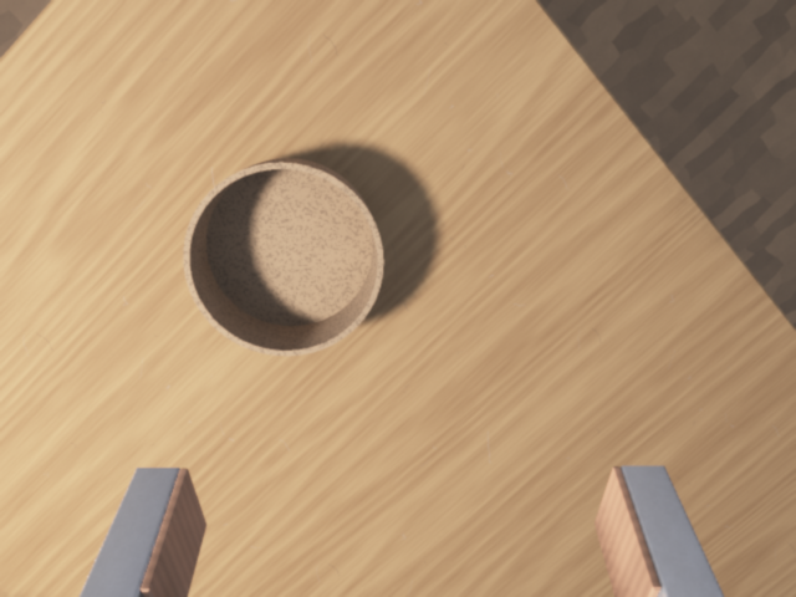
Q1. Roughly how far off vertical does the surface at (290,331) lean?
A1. 2 deg.

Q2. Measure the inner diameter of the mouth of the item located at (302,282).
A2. 4 inches.

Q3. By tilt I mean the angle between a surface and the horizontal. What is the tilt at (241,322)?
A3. 90 deg.

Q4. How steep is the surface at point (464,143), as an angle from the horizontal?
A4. 0 deg.

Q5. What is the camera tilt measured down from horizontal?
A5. 73 deg.

